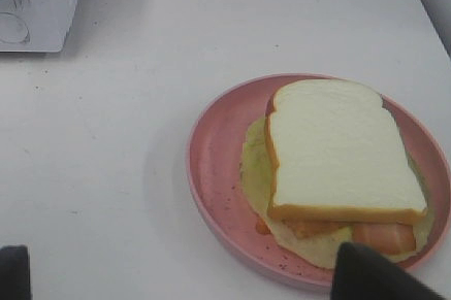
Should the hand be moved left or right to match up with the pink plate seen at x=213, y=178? right
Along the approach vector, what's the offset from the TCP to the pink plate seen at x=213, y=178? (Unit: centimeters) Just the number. 28.7
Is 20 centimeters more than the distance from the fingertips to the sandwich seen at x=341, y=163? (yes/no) No.
